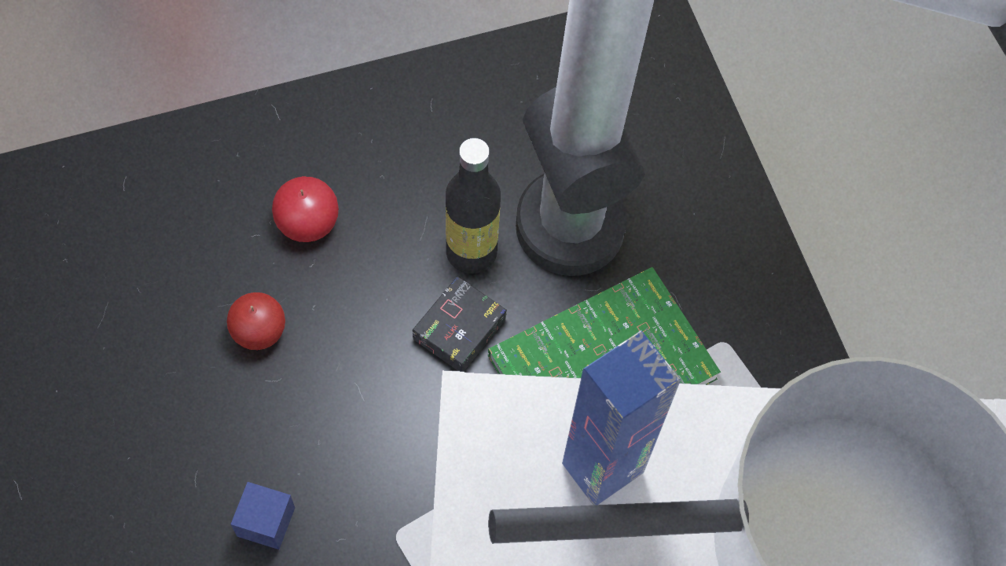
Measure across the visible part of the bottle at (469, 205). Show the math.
Actual size: about 5.8 cm
Endpoints: (446, 205), (500, 205)
Size in the image = 500 - 446 = 54 px
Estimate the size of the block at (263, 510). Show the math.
Actual size: about 5.6 cm
Endpoints: (254, 541), (271, 489)
Size in the image = sqrt((271 - 254)^2 + (541 - 489)^2) = 55 px
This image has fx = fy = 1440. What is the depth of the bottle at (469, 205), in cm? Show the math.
Depth = focal length * actual size / size in the image = 1440 * 5.8 / 54 = 154.7 cm
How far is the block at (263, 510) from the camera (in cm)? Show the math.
Depth = focal length * actual size / size in the image = 1440 * 5.6 / 55 = 146.6 cm
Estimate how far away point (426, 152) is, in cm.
173.9
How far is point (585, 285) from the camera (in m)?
1.670
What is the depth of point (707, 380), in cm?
161.0
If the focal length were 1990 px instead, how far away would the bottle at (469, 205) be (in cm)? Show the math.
Depth = focal length * actual size / size in the image = 1990 * 5.8 / 54 = 213.7 cm
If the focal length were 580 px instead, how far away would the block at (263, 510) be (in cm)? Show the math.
Depth = focal length * actual size / size in the image = 580 * 5.6 / 55 = 59.1 cm
